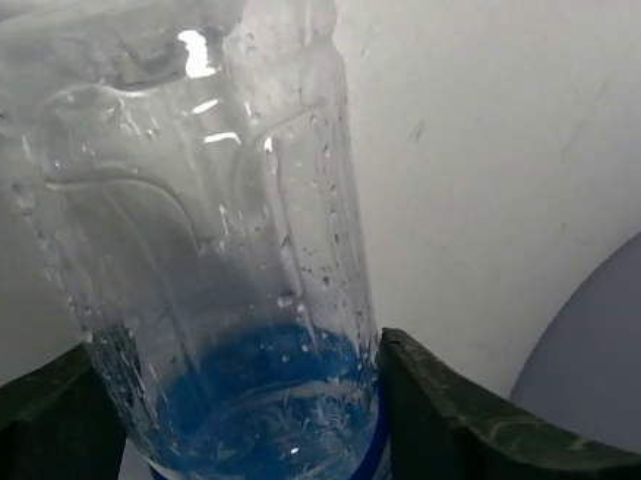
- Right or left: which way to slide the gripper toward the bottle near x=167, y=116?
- left
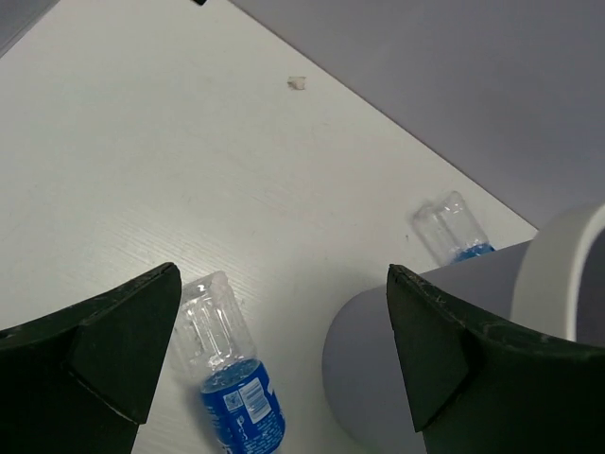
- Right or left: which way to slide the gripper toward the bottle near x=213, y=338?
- left
